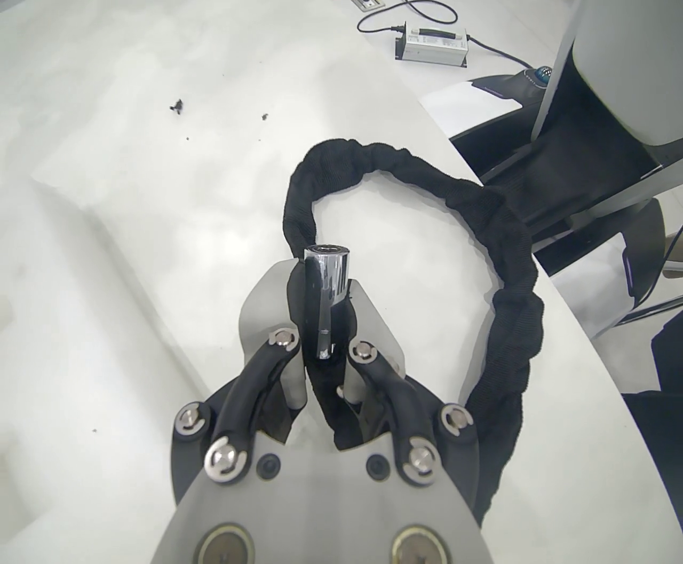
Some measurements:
the depth at the spot at (291,182)?
~16.7 cm.
Estimate the camera's range to the spot at (580,107).
~38.6 cm.
Measure the straight-line distance from the spot at (291,182) to the spot at (409,385).
~14.2 cm.
If you stretched a string from the spot at (580,107) straight to the spot at (188,339), how long would it be?
~65.6 cm.
Less than 30 cm from the camera: is that where the spot at (486,317) is? (yes/no)
Yes.
Find which of the spot at (82,336) and the spot at (188,339) lies farther from the camera.
The spot at (188,339).
